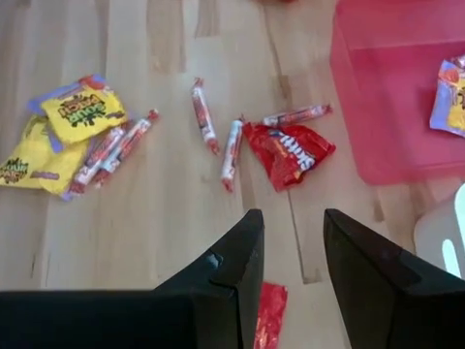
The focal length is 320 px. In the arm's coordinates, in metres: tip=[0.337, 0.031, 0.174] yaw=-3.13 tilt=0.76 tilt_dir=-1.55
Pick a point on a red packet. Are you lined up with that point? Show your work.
Red packet: at (271, 315)
Going straight down, the gripper lands at: (284, 274)
Error right in the image ≈ -0.011 m
Error up in the image ≈ -0.033 m
Image right, in the arm's axes = (cos(yaw), sin(yaw)) = (cos(-3.13), sin(-3.13)) = (-1.000, -0.012)
Image up, in the arm's axes = (-sin(yaw), cos(yaw)) = (0.012, -1.000)
Move = error right × image right + error up × image up = -0.011 × (-1.000, -0.012) + (-0.033) × (0.012, -1.000) = (0.011, 0.033) m
Goal = tip + move = (0.337, 0.031) + (0.011, 0.033) = (0.348, 0.064) m
Length of the move = √(0.011² + 0.033²) = 0.035 m
Lined up (within 0.02 m)? 0.035 ≥ 0.02, so no
